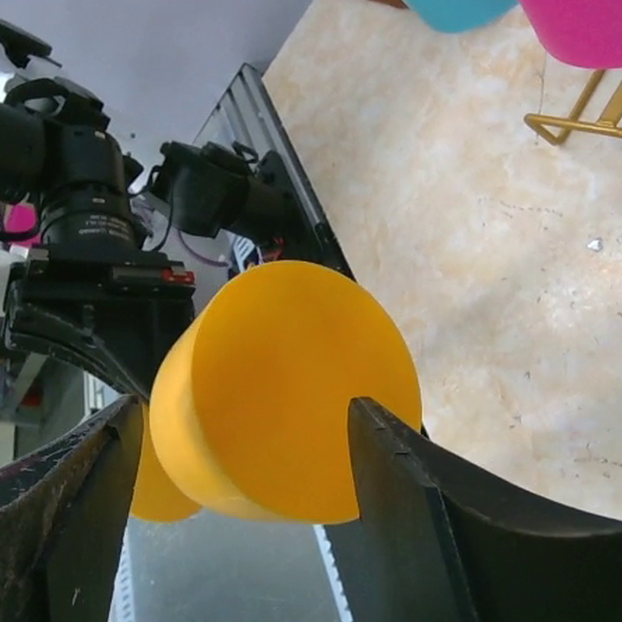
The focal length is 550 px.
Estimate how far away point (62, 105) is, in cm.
36.7
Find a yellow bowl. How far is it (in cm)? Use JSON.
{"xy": [256, 386], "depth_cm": 15.9}
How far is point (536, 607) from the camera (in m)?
0.054
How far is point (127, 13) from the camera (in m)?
0.695
